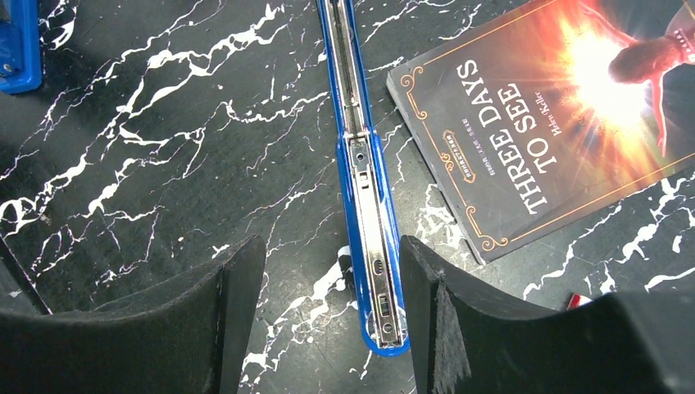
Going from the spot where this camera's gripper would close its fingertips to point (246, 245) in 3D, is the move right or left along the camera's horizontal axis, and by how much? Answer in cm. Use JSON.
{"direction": "left", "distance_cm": 2.9}

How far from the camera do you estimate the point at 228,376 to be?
10.5 cm

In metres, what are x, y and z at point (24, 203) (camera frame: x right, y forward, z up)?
(-0.255, 0.278, -0.002)

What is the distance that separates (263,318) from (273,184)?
0.10 meters

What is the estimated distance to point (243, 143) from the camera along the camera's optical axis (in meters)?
0.27

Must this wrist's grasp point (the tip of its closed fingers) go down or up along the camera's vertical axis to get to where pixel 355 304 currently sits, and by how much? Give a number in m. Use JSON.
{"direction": "down", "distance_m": 0.054}

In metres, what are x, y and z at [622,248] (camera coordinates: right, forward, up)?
(0.184, 0.236, -0.032)

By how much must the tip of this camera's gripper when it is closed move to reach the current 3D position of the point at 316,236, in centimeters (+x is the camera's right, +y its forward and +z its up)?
(-1.5, 10.5, -0.8)

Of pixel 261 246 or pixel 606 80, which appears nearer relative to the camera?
pixel 261 246

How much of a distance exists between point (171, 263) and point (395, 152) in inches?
7.23

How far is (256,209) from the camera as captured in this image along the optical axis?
26.0 centimetres

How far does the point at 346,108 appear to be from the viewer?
241mm

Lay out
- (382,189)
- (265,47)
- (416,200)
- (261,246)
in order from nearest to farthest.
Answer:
(261,246)
(382,189)
(416,200)
(265,47)

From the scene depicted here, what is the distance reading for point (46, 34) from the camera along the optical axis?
292mm

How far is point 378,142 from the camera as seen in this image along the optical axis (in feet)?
0.77

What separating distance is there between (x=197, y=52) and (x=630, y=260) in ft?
1.14

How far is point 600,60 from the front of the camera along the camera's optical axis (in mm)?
237

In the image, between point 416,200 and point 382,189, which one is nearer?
point 382,189

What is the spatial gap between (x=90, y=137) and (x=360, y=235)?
0.23m

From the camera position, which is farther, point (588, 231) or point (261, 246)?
point (588, 231)

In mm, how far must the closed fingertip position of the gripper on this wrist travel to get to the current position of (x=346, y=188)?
94

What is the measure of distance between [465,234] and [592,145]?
0.10 metres

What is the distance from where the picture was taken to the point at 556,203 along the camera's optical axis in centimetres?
23.4

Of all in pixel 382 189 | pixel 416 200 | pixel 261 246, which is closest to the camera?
pixel 261 246

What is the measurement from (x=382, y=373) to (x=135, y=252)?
20.1 cm

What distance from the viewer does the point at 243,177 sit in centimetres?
26.4

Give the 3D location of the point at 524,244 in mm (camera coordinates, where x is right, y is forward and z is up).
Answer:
(117, 233, -29)
